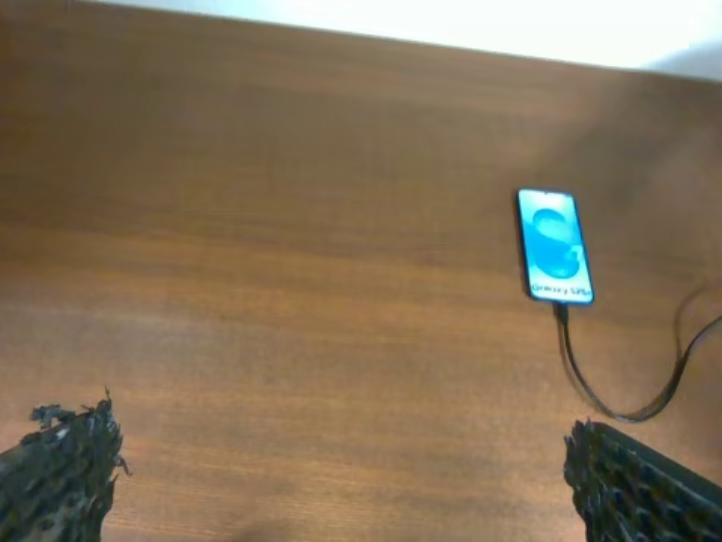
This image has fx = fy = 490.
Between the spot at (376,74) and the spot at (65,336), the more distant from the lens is the spot at (376,74).
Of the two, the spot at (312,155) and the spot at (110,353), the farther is the spot at (312,155).
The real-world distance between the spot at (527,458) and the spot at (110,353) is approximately 0.41 meters.
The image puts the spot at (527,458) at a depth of 0.46 meters.
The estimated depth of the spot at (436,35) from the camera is 0.77 meters.
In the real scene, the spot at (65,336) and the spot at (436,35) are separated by 0.67 meters, point to point.
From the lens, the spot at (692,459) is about 0.48 meters away.
